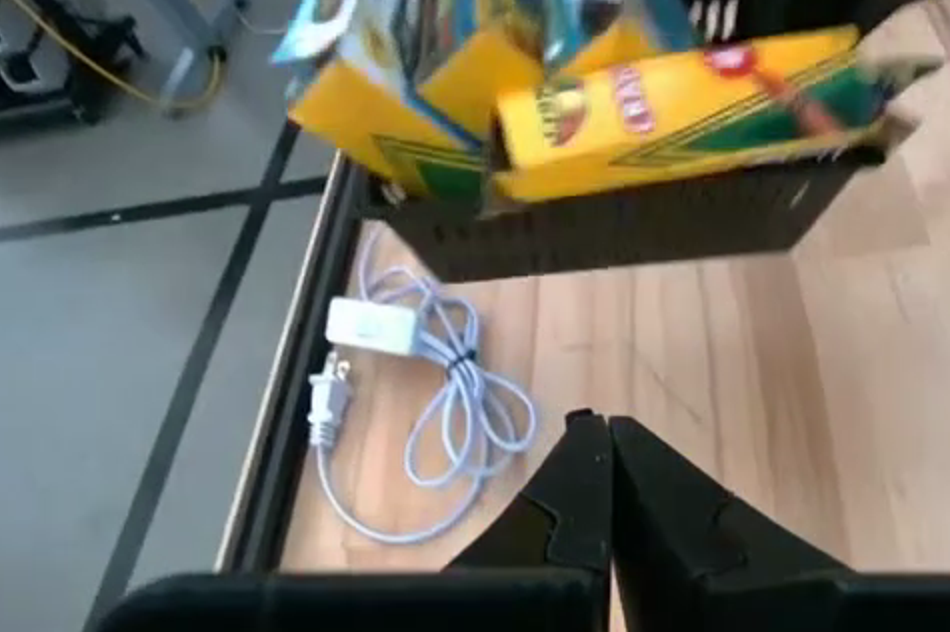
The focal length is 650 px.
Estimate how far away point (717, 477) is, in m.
0.298
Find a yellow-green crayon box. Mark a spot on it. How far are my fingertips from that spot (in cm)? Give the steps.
Where the fingertips would meet: pixel (609, 451), depth ~ 11.0 cm
Yellow-green crayon box: pixel (479, 49), depth ~ 16.0 cm
Forward = object depth - fingertip depth = 16.0 - 11.0 = 5.0 cm
Right of the fingertips ~ -2.8 cm
Down from the fingertips ~ -9.1 cm
Straight-line distance = sqrt(forward**2 + right**2 + down**2) = sqrt(5.0**2 + (-2.8)**2 + (-9.1)**2) = 10.8 cm
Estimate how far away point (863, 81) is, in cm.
16.0
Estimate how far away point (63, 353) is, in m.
1.790
